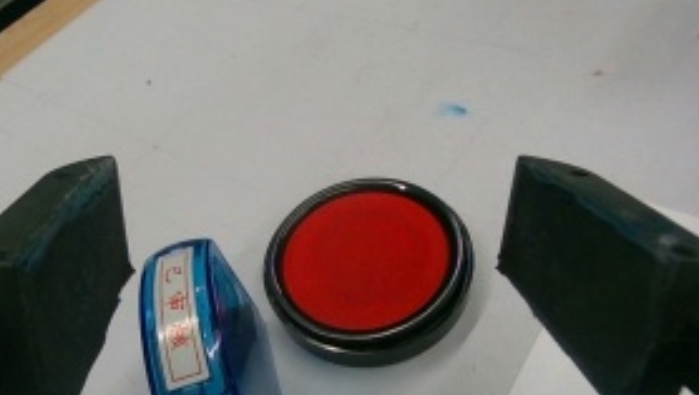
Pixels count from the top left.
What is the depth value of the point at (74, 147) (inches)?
about 10.4 inches

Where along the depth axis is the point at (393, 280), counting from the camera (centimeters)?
about 17.6 centimeters

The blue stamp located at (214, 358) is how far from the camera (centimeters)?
about 11.9 centimeters

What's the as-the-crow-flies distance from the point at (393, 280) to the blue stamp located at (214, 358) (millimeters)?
about 73 millimeters

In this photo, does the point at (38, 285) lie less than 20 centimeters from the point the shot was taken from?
yes

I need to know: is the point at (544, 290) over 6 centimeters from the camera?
yes

